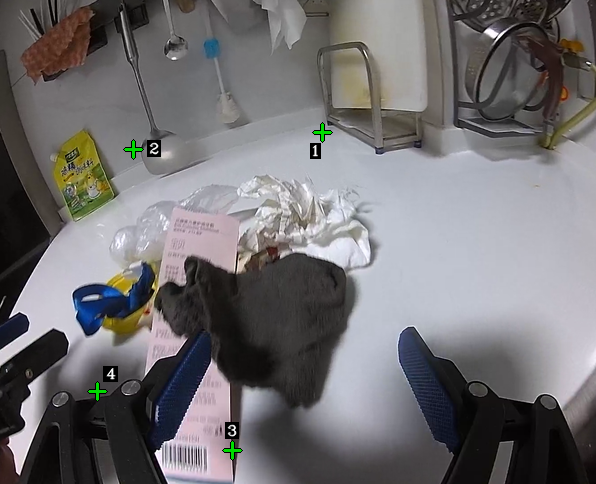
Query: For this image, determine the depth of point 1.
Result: 50.2 cm
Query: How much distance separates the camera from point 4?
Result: 14.7 cm
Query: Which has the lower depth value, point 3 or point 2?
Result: Point 3
